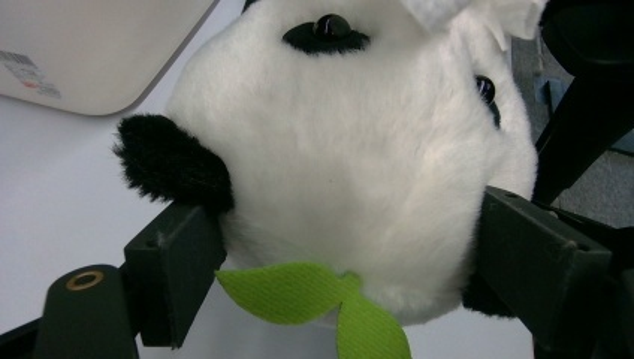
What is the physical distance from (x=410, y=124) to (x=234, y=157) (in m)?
0.042

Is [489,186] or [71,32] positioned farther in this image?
[71,32]

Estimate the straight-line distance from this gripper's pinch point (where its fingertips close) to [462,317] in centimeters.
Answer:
13.3

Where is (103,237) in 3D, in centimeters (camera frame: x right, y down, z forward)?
(-13.3, 3.6, 20.1)

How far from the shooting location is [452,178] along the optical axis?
77 millimetres

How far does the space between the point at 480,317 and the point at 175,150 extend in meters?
0.196

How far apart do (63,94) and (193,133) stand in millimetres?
201

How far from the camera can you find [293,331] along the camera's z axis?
0.594 feet

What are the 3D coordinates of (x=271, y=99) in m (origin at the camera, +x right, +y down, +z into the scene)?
(-0.010, -0.018, 0.073)

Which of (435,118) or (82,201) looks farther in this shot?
(82,201)

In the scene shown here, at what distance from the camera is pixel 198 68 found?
0.079m

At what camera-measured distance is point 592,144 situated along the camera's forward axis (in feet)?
1.304

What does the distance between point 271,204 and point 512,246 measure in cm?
5.5

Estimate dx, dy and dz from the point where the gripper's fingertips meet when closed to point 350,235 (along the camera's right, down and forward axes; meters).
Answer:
(-0.001, 0.006, -0.035)

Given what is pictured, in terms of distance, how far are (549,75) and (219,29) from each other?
1.677 meters

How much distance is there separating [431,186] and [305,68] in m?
0.040

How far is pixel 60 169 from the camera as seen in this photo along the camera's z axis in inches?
8.71

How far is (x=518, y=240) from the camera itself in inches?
2.71

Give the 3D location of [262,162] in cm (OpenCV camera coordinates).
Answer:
(-1.3, -0.4, 7.6)

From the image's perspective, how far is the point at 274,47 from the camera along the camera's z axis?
0.076 meters

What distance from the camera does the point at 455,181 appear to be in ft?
0.254

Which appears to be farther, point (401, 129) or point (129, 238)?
point (129, 238)

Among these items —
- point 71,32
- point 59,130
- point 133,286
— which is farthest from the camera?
point 59,130

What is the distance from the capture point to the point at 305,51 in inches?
2.93

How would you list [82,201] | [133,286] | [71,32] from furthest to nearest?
[82,201] > [71,32] > [133,286]

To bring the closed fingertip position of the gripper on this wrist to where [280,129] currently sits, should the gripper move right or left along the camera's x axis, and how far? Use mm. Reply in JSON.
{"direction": "left", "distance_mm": 18}

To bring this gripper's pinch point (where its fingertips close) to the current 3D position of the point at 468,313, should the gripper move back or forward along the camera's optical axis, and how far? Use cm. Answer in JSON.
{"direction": "forward", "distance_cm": 8.0}
